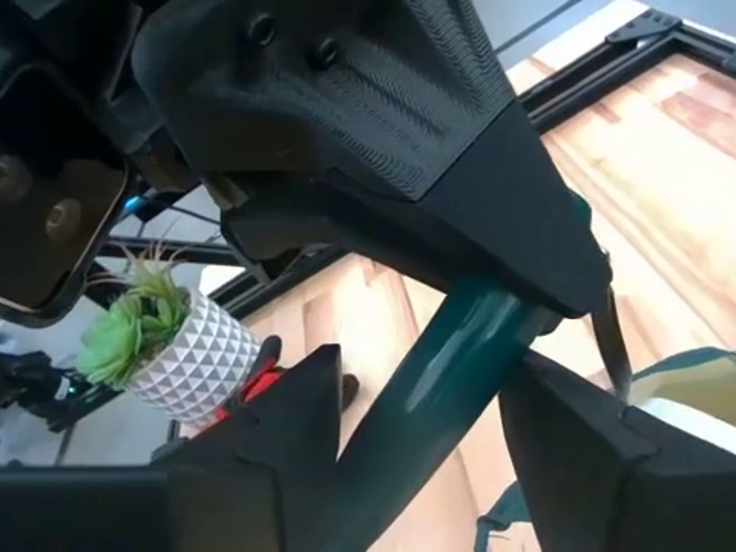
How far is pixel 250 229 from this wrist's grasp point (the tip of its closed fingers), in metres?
0.05

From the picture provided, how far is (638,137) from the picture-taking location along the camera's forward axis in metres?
0.50

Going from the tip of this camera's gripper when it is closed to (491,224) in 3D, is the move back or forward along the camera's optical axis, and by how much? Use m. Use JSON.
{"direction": "back", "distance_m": 0.024}

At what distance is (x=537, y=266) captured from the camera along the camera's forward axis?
8.6 cm

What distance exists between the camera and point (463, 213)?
0.275 ft

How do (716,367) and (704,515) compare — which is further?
(716,367)

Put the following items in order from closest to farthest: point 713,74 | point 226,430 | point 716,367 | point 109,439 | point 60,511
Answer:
point 60,511
point 226,430
point 716,367
point 713,74
point 109,439

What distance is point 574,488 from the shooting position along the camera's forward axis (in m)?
0.07

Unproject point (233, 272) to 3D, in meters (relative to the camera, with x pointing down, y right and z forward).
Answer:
(-0.006, -0.203, 0.755)

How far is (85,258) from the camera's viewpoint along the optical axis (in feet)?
0.38

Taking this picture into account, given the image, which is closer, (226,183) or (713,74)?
(226,183)

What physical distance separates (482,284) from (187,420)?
0.54m

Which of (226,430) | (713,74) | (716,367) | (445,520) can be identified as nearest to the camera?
(226,430)

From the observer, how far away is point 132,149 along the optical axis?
0.313 ft

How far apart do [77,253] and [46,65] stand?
4.1cm

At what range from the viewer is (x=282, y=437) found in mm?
63

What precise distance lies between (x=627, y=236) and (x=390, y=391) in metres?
0.41

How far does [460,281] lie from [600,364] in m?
0.33

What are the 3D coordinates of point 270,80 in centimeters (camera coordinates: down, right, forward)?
(-3.1, -1.5, 7.8)

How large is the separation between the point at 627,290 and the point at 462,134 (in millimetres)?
377

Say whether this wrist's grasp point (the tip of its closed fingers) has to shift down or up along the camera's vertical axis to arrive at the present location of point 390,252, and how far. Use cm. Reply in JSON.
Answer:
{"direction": "up", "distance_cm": 2.4}

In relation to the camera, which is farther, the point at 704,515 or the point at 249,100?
the point at 249,100

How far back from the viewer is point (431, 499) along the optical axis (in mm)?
386

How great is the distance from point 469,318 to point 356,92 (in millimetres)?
45

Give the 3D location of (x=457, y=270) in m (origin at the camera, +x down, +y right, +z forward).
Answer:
(-0.001, 0.018, 0.100)

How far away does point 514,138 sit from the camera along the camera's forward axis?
8.7 cm

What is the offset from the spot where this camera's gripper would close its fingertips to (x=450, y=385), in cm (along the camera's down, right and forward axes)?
(0.1, 0.3, -1.7)
